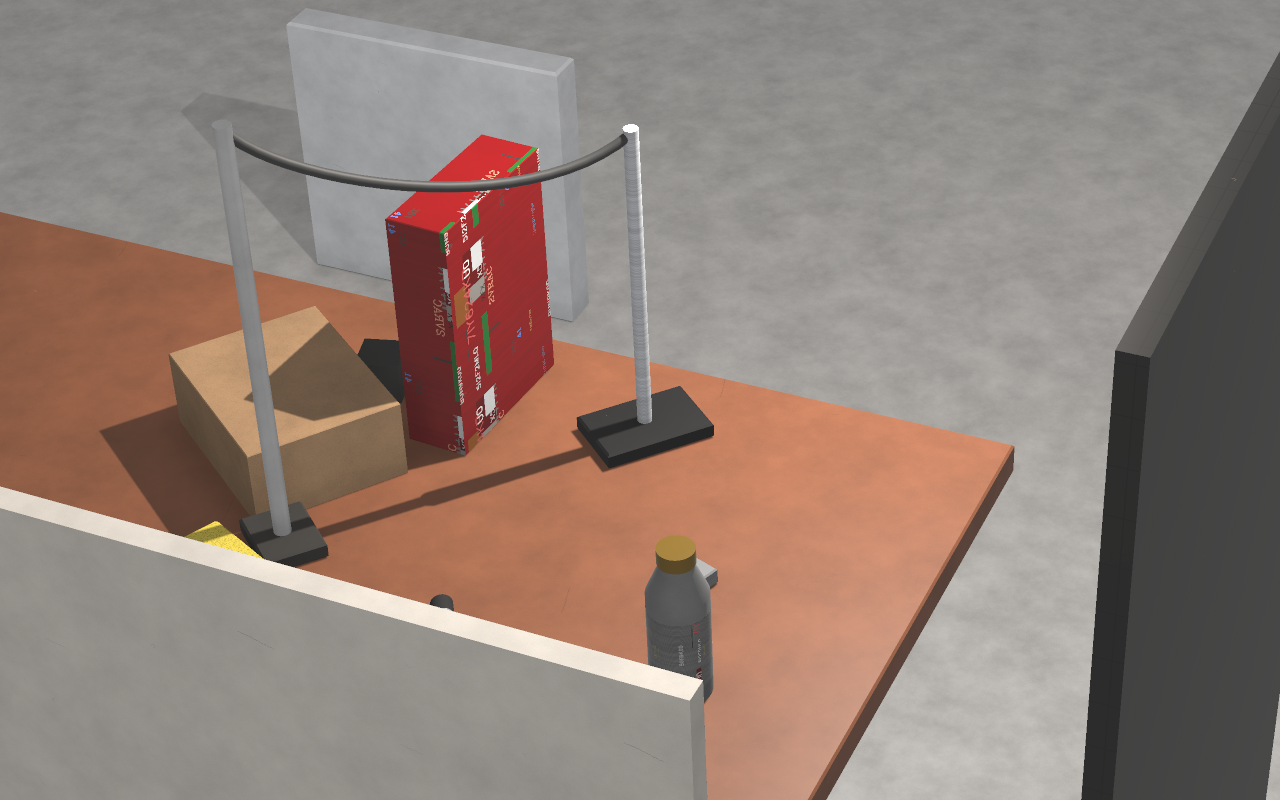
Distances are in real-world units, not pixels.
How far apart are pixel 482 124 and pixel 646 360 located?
1.612m

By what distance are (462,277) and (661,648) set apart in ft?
1.296

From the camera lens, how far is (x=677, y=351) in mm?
3899

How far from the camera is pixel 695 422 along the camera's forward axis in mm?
2313

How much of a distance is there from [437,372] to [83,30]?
2729mm

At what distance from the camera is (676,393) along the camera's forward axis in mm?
2349

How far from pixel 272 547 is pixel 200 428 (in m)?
0.169

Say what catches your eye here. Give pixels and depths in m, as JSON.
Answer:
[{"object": "bottle", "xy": [679, 613], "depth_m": 1.985}]

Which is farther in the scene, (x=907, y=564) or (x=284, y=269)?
(x=284, y=269)

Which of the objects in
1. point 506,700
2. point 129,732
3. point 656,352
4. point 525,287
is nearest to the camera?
point 506,700

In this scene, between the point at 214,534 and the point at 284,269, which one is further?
the point at 284,269

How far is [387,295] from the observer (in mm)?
4051

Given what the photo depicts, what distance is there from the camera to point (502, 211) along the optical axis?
2259 mm

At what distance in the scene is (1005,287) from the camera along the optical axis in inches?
157.52

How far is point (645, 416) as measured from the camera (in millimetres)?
2310

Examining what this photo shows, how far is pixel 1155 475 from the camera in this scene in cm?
157.6

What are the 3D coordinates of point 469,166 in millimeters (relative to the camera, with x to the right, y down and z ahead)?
(-144, -197, 2267)

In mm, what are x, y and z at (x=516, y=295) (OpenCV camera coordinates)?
(-107, -90, 2320)
